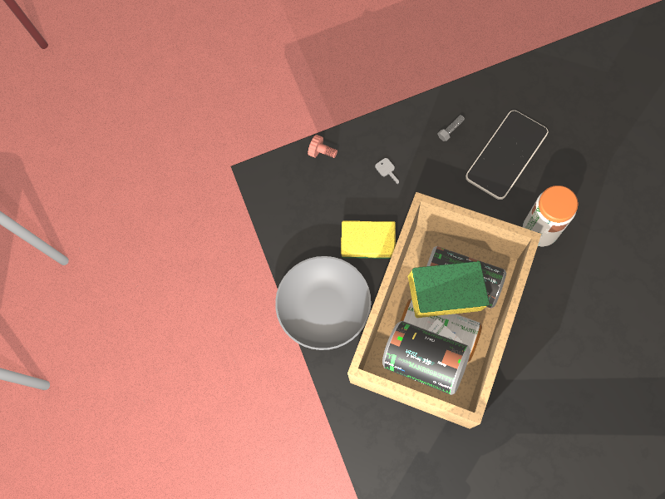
Give the depth of the bolt @ (320, 148) relative to the camera. I need it in centimetres. Leave out the unit. -> 125.3
depth of pixel (273, 24)
I need it in centimetres. Leave out the unit. -> 242.6
need distance the phone @ (506, 155) to the bolt @ (320, 148)
I need it in centimetres. Leave out the unit. -> 32.4
what's the real distance pixel (191, 276) to the jar @ (552, 214)
I need it in centimetres. Leave out the unit. -> 134.1
How far is the phone @ (506, 155) from where the picture was taken, in centimetres? Leave out the unit. -> 124.8
I want to know how far pixel (273, 24) is from pixel (487, 396). I need it in centimetres. Leave out the unit. -> 175.7
Could you estimate how far the jar @ (552, 214) is from the camera, in centimetres? Leave out the unit. -> 108.2
Need depth of pixel (554, 218) from the camera. I need it in centimetres. Leave out the unit. -> 108.1
